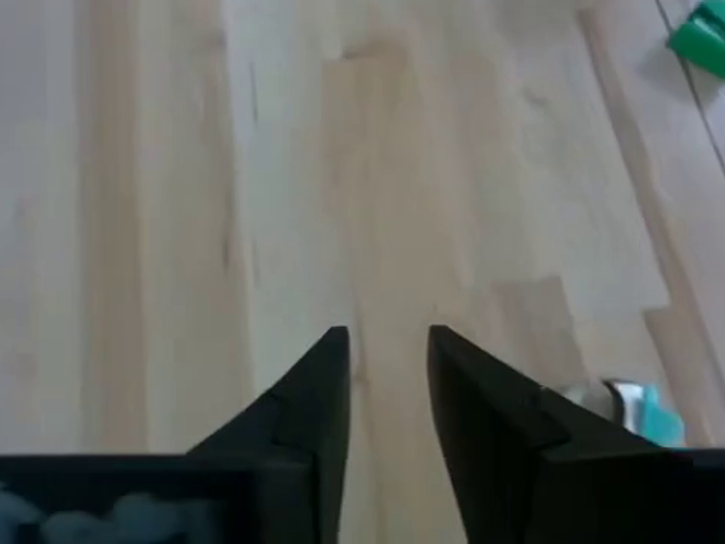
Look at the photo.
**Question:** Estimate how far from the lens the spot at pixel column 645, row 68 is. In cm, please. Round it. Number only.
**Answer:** 24

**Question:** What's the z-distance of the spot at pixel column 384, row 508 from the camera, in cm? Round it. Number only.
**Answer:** 19

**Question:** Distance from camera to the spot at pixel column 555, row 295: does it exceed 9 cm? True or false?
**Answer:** True

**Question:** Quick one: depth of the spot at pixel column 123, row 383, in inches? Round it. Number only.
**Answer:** 8

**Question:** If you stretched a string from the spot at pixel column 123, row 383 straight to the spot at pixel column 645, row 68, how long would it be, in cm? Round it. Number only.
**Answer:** 28

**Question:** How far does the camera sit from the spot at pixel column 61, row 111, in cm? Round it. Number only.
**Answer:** 23

